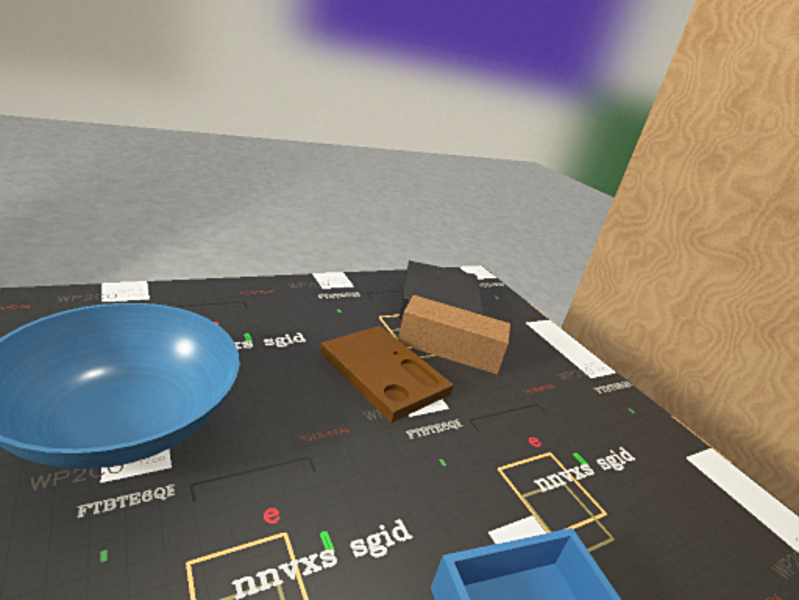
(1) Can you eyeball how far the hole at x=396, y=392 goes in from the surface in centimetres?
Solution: 0.6 cm.
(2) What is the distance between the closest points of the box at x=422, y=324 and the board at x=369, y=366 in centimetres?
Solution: 0.8 cm.
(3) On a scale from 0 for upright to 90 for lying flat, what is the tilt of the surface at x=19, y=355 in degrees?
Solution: 26°.
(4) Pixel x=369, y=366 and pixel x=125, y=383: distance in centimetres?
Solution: 19.5 cm.
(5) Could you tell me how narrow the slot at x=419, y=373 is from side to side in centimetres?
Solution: 1.9 cm.
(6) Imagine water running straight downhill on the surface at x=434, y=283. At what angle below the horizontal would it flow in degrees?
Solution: 0°.
